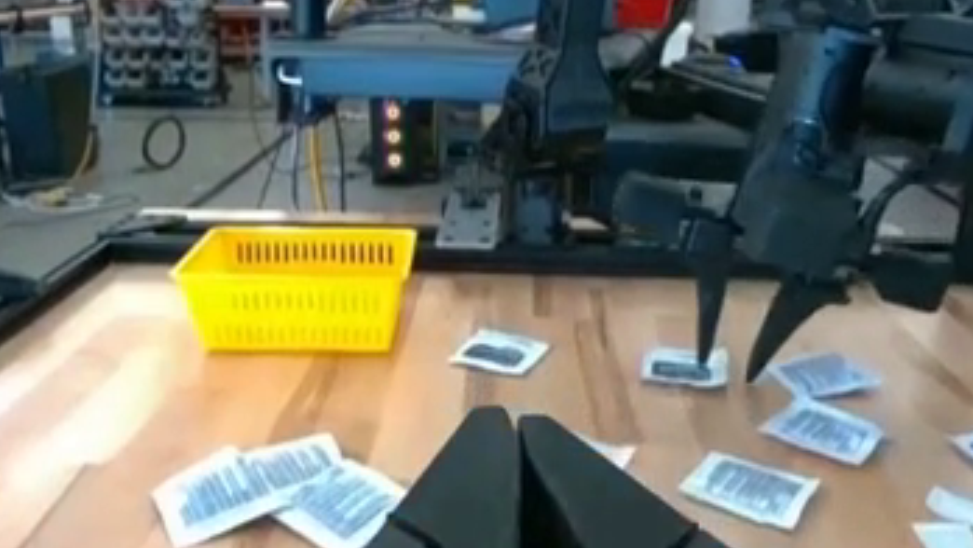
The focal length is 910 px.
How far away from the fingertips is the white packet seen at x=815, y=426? Around 0.431 metres to the white packet seen at x=815, y=426.
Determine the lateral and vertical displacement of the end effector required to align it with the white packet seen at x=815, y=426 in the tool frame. The sideways and vertical offset from the gripper's axis to the white packet seen at x=815, y=426 is 0.192 metres right and 0.180 metres down.
